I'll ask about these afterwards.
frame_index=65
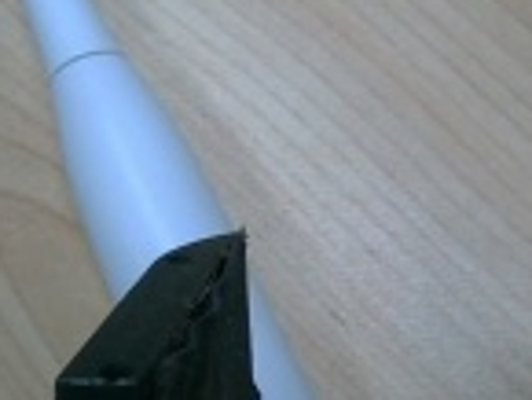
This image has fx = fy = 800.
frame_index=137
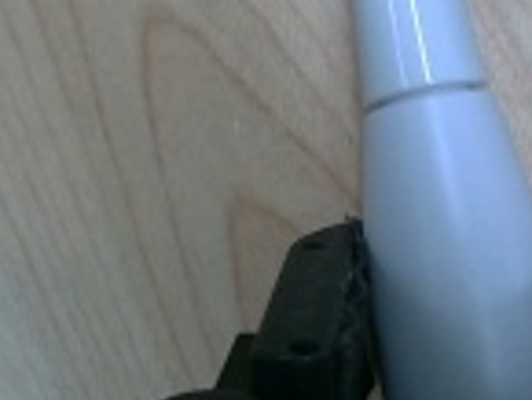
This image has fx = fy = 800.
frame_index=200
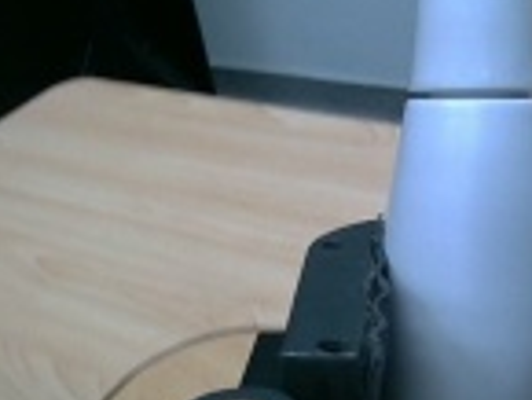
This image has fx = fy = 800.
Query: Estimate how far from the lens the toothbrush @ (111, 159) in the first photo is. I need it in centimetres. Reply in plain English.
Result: The toothbrush @ (111, 159) in the first photo is at a depth of 15.5 centimeters.
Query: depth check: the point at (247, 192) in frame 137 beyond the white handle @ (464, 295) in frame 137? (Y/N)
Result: Y.
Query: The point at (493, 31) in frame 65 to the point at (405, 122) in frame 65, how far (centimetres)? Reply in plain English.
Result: In the real scene, the point at (493, 31) in frame 65 and the point at (405, 122) in frame 65 are separated by 3.0 centimeters, point to point.
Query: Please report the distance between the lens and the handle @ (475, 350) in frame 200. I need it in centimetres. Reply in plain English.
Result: The handle @ (475, 350) in frame 200 sits 8.6 centimeters from the camera.
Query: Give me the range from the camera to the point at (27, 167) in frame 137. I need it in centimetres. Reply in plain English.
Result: In camera coordinates, the point at (27, 167) in frame 137 has a depth of 12.0 centimeters.
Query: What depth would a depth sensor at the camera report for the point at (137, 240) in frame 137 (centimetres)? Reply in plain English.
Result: The range from the camera to the point at (137, 240) in frame 137 is 11.7 centimeters.
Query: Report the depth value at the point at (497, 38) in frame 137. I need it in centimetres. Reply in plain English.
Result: The distance between the lens and the point at (497, 38) in frame 137 is 11.0 centimeters.
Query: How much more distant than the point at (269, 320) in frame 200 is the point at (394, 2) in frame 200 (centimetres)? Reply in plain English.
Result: Taking the point at (269, 320) in frame 200 as the reference, the point at (394, 2) in frame 200 is farther away by 114.4 centimeters.
